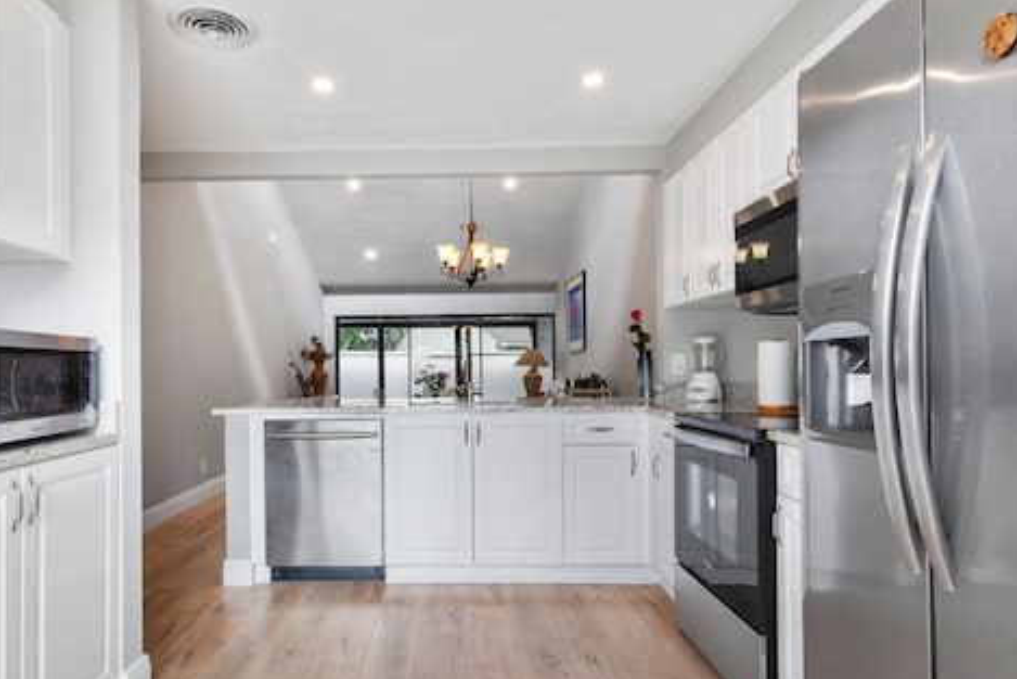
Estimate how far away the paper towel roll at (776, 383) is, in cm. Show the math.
Edge pixels: (777, 339), (776, 417)
Real span ≈ 29.0 cm
Apparent span = √((777 − 776)² + (417 − 339)²) = 78 px
Focal length ≈ 690 px
Depth = focal length × real span / apparent span = 690 × 29.0 / 78 = 256.5 cm
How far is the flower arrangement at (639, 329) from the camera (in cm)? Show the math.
Edge pixels: (633, 308), (645, 355)
Real span ≈ 28.9 cm
Apparent span = √((645 − 633)² + (355 − 308)²) = 49 px
Depth = focal length × real span / apparent span = 690 × 28.9 / 49 = 407.0 cm
